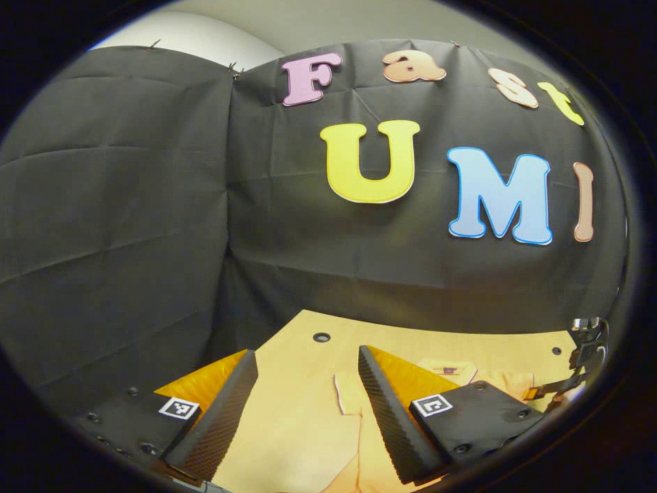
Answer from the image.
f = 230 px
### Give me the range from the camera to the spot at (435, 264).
677 millimetres

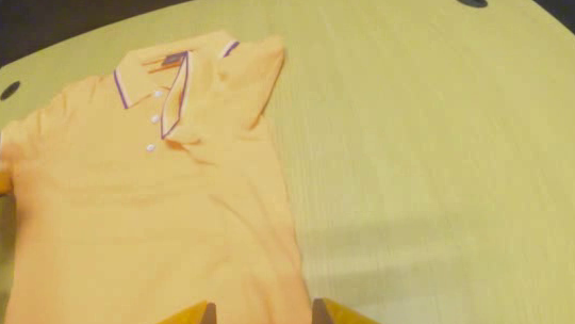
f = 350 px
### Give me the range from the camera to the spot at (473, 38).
354 millimetres

